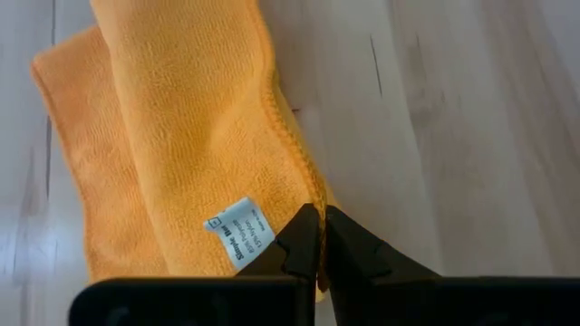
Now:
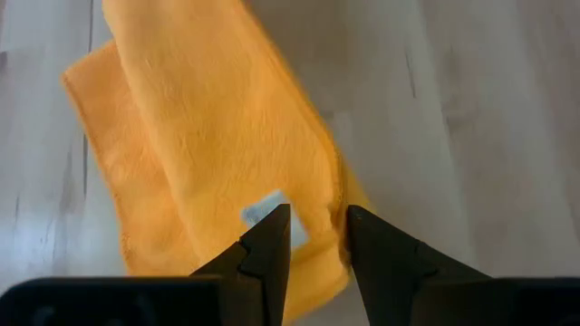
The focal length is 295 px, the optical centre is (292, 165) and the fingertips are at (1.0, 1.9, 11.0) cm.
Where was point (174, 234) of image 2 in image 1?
[139, 234]
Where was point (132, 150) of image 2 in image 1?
[101, 146]
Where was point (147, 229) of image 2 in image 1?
[112, 229]
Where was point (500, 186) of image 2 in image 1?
[467, 183]
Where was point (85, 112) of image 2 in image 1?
[54, 103]
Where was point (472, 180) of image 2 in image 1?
[440, 177]
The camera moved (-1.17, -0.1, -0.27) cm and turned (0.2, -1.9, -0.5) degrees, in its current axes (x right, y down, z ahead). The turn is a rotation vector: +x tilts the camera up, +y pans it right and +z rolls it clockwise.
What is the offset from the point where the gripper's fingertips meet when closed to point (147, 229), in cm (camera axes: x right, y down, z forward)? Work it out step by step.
Match in image 1: (112, 229)
Lens distortion: small
Without the rotation = (112, 229) rotated by (-0.2, 1.9, 0.5) degrees = (124, 227)
Parallax in x = 124 - 147 = -23 px
Pixels from centre = 124 - 292 = -168 px
Depth = (focal length × move right - pixels from centre × move ahead) / parallax = (295 × (-1.17) - (-168) × (-0.27)) / (-23) = (-345.15 - 45.36) / (-23) = -390.51 / (-23) = 17.0 cm
Right of the camera = (x - centre x) × depth / focal length = (147 - 292) × 17.0 / 295 = -8.4 cm
Down from the camera = (y - centre y) × depth / focal length = (229 - 165) × 17.0 / 295 = 3.7 cm
From the fingertips = (right, down, depth) - fingertips = (-8.4, 3.7, 17.0) - (1.0, 1.9, 11.0) = (-9.4, 1.8, 6.0) cm
Between the fingers? no
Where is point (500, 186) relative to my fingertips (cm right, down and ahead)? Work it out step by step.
Match in image 1: (467, 183)
Lens distortion: small
Without the rotation = (467, 183) rotated by (-0.2, 1.9, 0.5) degrees = (480, 186)
Parallax in x = 480 - 500 = -20 px
Pixels from centre = 480 - 292 = 188 px
Depth = (focal length × move right - pixels from centre × move ahead) / parallax = (295 × (-1.17) - 188 × (-0.27)) / (-20) = (-345.15 - (-50.76)) / (-20) = -294.39 / (-20) = 14.7 cm
Right of the camera = (x - centre x) × depth / focal length = (500 - 292) × 14.7 / 295 = 10.4 cm
Down from the camera = (y - centre y) × depth / focal length = (186 - 165) × 14.7 / 295 = 1.0 cm
From the fingertips = (right, down, depth) - fingertips = (10.4, 1.0, 14.7) - (1.0, 1.9, 11.0) = (9.4, -0.9, 3.7) cm
Between the fingers? no
